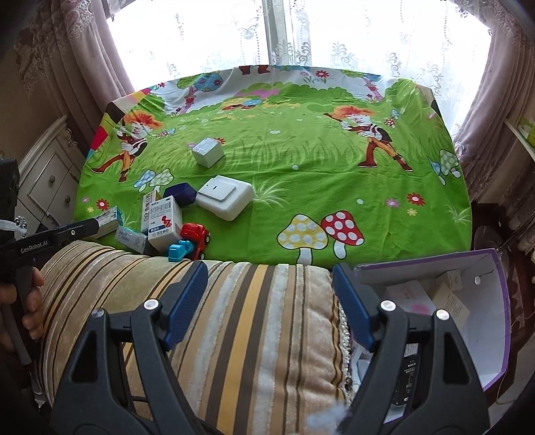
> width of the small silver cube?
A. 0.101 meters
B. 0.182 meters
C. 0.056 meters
C
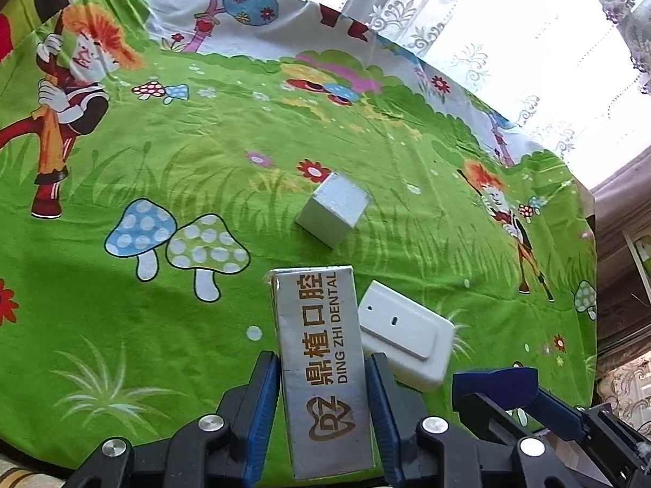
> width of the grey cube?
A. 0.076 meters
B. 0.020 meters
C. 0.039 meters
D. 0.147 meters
C
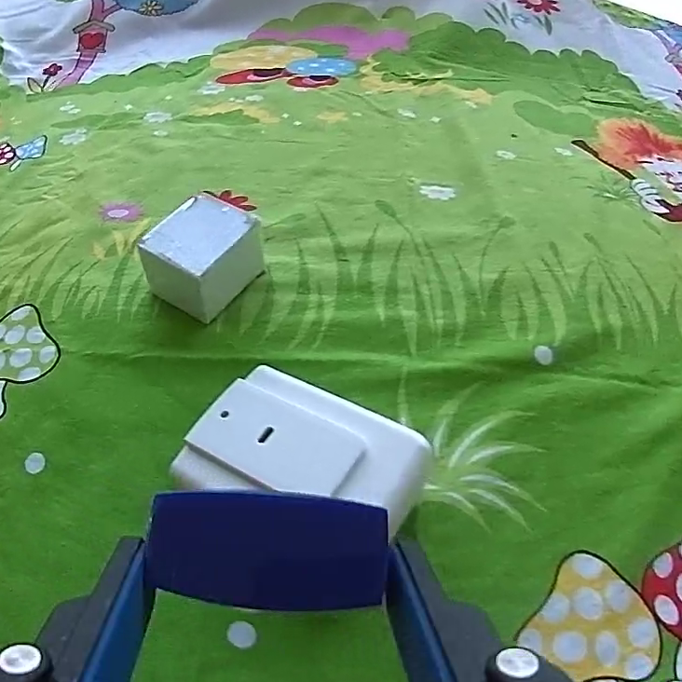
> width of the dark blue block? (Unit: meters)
0.023 meters
